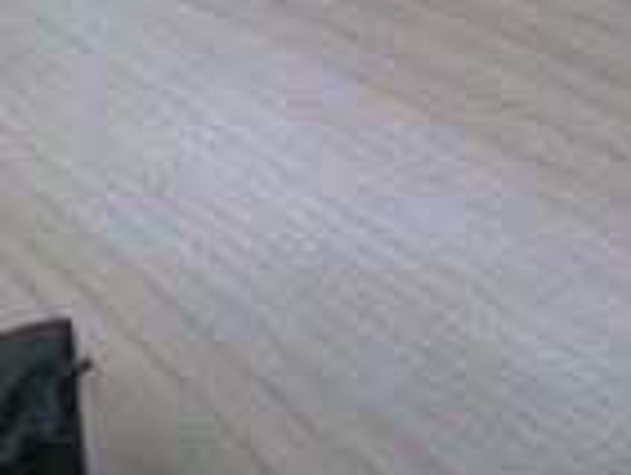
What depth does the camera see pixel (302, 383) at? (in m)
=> Around 0.111 m.
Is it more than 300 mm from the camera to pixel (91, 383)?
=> No.
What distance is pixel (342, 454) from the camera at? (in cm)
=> Around 10.6 cm.
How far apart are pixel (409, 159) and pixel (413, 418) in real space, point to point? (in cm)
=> Around 3.7 cm.
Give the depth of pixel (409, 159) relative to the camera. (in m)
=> Around 0.129 m.
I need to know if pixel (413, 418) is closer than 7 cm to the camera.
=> No.
